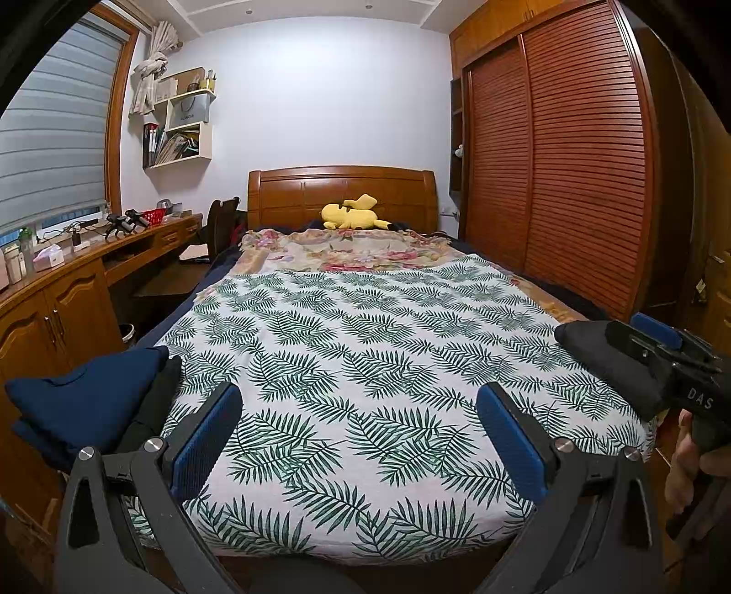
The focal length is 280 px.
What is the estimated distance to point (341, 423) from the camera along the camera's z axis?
0.42 metres

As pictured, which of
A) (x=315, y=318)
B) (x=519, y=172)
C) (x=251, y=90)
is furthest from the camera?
(x=251, y=90)

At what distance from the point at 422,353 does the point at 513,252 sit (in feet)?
3.28

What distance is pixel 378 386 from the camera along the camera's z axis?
0.52 metres

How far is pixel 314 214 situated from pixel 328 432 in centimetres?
174.8

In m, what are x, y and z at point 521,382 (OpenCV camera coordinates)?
(0.340, 0.156, 0.508)

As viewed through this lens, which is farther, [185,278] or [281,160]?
[281,160]

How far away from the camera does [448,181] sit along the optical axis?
2045mm

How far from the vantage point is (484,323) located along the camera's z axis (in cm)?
74.9

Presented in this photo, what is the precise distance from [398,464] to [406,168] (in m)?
2.10

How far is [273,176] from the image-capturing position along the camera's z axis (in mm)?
1824

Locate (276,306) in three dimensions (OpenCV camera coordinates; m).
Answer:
(-0.255, -0.003, 0.839)

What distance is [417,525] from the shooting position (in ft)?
0.84

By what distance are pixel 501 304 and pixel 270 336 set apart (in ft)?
2.34

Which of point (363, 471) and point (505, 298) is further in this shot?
point (505, 298)

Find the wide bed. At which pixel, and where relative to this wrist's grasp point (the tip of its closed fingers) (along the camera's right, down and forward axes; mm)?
(366, 411), offset (11, 140, 321)

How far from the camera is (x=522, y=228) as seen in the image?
1180 millimetres

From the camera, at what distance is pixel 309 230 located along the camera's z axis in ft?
5.58
